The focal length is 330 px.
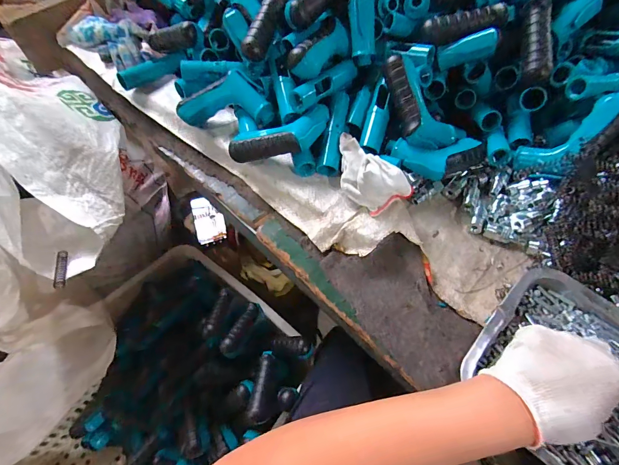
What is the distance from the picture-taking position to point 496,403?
0.27m

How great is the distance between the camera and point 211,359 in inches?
22.46

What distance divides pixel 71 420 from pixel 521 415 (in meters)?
0.94

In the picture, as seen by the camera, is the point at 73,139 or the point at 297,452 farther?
the point at 73,139

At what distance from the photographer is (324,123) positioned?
451 millimetres

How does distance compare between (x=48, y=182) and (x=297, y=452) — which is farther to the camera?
(x=48, y=182)

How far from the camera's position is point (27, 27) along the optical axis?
1.966 feet

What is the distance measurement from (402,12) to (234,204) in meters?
0.36

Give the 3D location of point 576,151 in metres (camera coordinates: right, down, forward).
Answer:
(0.325, -0.099, 0.407)

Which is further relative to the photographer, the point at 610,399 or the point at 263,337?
the point at 263,337

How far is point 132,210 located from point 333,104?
44.0 cm

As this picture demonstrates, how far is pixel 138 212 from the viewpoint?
0.66 metres

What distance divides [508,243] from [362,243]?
201 mm

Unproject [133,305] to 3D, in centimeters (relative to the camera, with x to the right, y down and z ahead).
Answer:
(-33.2, 13.7, 62.8)

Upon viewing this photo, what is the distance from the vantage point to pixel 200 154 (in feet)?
1.74

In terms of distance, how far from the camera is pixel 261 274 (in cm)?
80.5

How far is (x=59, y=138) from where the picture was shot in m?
0.46

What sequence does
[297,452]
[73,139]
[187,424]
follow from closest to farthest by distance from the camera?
[297,452] → [73,139] → [187,424]

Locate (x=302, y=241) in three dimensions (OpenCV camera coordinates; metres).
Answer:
(-0.010, 0.012, 0.445)

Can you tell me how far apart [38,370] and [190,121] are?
0.52 meters

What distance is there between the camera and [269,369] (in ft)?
1.88

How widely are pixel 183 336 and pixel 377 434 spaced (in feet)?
1.36

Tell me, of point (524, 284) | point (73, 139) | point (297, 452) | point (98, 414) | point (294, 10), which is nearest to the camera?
point (297, 452)
